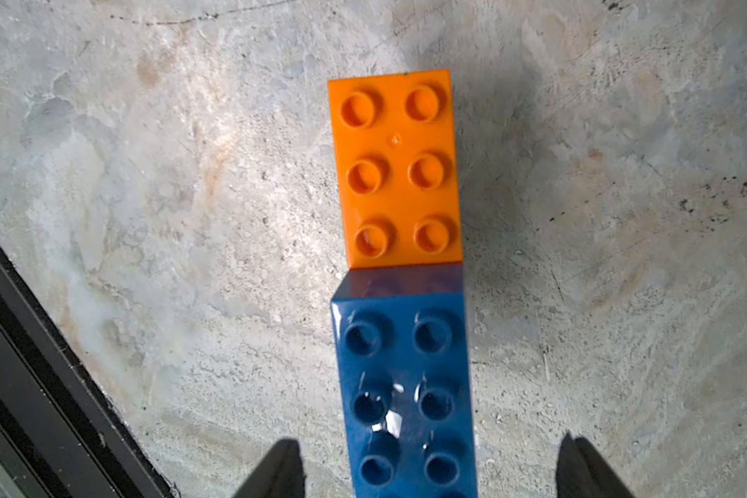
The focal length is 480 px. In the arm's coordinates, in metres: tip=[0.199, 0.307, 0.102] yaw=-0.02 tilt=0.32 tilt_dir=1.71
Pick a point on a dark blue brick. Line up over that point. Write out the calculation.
Dark blue brick: at (400, 324)
Spot straight below the gripper: (422, 414)
Error right in the image ~ -0.005 m
Error up in the image ~ 0.020 m
Image right, in the arm's axes = (cos(yaw), sin(yaw)) = (cos(-0.02), sin(-0.02)) = (1.000, -0.020)
Image up, in the arm's axes = (-sin(yaw), cos(yaw)) = (0.020, 1.000)
Move = error right * image right + error up * image up = -0.005 * (1.000, -0.020) + 0.020 * (0.020, 1.000) = (-0.005, 0.020) m
New position = tip + move = (0.199, 0.307) + (-0.005, 0.020) = (0.194, 0.327) m
Distance to move = sqrt((-0.005)**2 + 0.020**2) = 0.021 m
Already lined up (within 0.02 m)? 0.021 >= 0.02, so no
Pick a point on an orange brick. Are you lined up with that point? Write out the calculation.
Orange brick: at (395, 111)
Spot straight below the gripper: (422, 414)
Error right in the image ~ -0.008 m
Error up in the image ~ 0.066 m
Image right, in the arm's axes = (cos(yaw), sin(yaw)) = (cos(-0.02), sin(-0.02)) = (1.000, -0.020)
Image up, in the arm's axes = (-sin(yaw), cos(yaw)) = (0.020, 1.000)
Move = error right * image right + error up * image up = -0.008 * (1.000, -0.020) + 0.066 * (0.020, 1.000) = (-0.007, 0.066) m
New position = tip + move = (0.199, 0.307) + (-0.007, 0.066) = (0.192, 0.373) m
Distance to move = sqrt((-0.007)**2 + 0.066**2) = 0.066 m
Lined up (within 0.02 m)? 0.066 >= 0.02, so no
